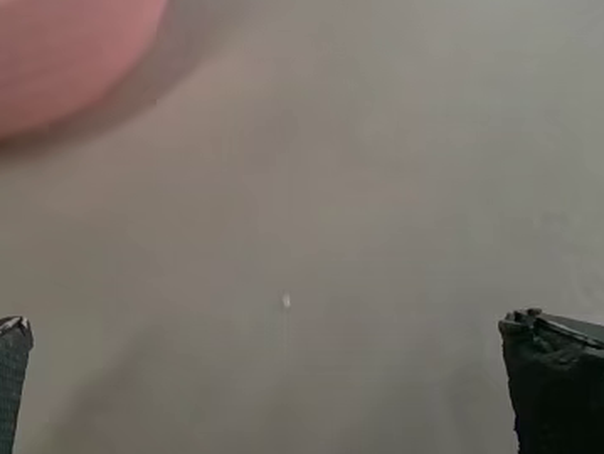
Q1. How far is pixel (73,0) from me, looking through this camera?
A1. Estimated at 172 mm.

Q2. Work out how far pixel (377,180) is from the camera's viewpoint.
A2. 175 mm from the camera.

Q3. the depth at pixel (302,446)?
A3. About 119 mm.

